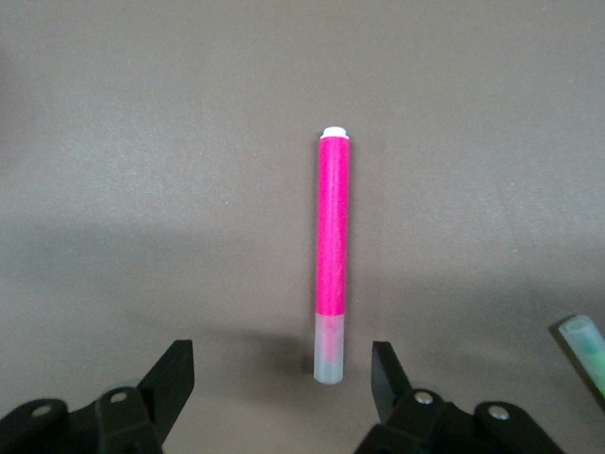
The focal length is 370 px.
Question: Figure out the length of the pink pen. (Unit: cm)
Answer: 13 cm

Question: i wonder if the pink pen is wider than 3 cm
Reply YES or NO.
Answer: NO

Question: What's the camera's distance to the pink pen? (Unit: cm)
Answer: 19 cm

